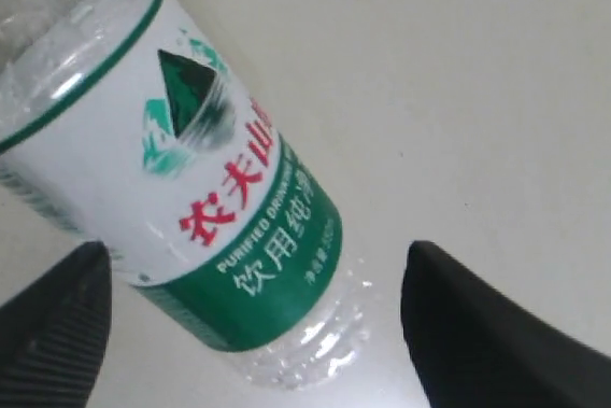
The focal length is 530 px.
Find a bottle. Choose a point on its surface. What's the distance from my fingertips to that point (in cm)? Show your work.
Where the fingertips would meet: at (262, 278), depth ≈ 12.0 cm
Bottle: at (71, 79), depth ≈ 10.5 cm
Forward = object depth − fingertip depth = 10.5 − 12.0 = -1.5 cm
Right of the fingertips ≈ -3.7 cm
Down from the fingertips ≈ -4.3 cm
Total distance = √(forward² + right² + down²) = √((-1.5)² + (-3.7)² + (-4.3)²) = 5.9 cm
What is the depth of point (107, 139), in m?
0.11
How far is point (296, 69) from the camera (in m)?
0.20
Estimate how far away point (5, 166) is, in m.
0.11
